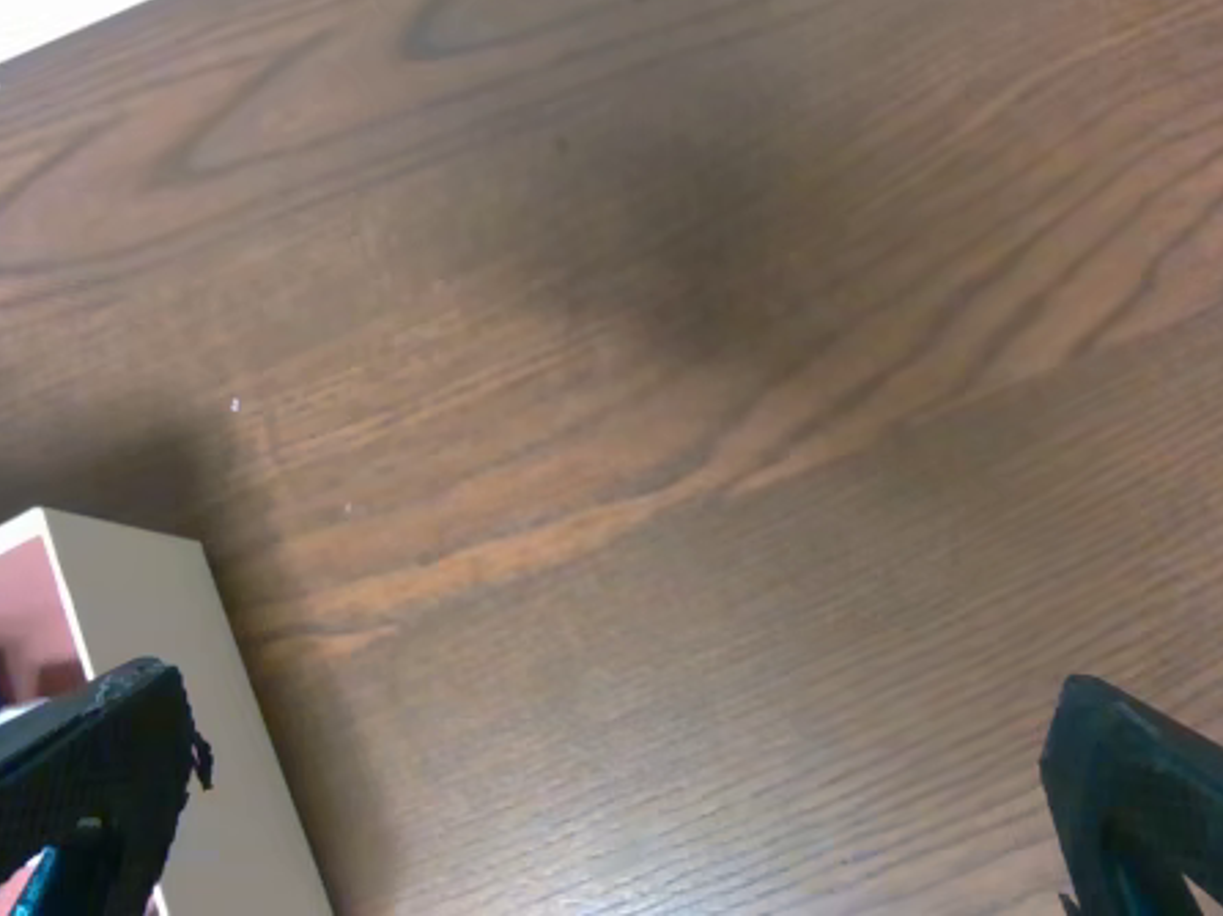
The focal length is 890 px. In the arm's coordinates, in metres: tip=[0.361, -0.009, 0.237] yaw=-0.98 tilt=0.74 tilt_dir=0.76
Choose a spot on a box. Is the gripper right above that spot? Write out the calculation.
Box: at (75, 591)
Spot straight below the gripper: (708, 709)
Gap right in the image ~ -0.193 m
Gap up in the image ~ 0.035 m
Image right, in the arm's axes = (cos(yaw), sin(yaw)) = (cos(-0.98), sin(-0.98)) = (0.557, -0.830)
Image up, in the arm's axes = (-sin(yaw), cos(yaw)) = (0.830, 0.557)
Move = gap right * image right + gap up * image up = -0.193 * (0.557, -0.830) + 0.035 * (0.830, 0.557) = (-0.078, 0.180) m
Goal = tip + move = (0.361, -0.009) + (-0.078, 0.180) = (0.283, 0.171) m
Distance to move = sqrt((-0.078)**2 + 0.180**2) = 0.196 m
Lined up (within 0.02 m)? 0.196 >= 0.02, so no
